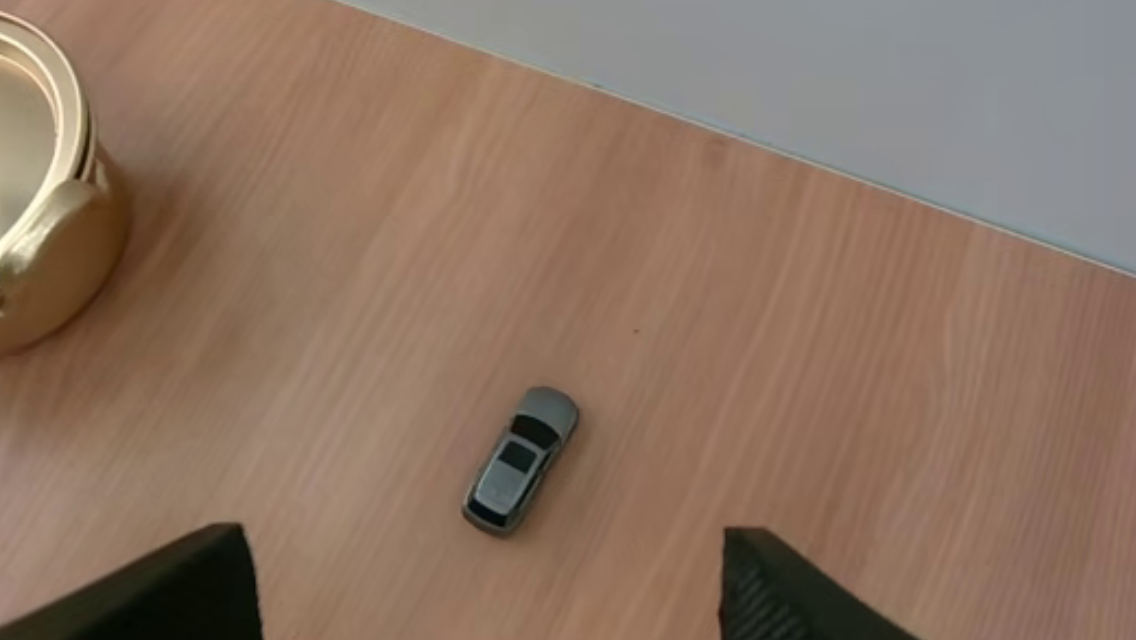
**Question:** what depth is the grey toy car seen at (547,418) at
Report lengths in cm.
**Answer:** I'd estimate 37 cm.

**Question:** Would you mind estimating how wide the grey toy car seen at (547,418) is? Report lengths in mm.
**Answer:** It measures about 23 mm.

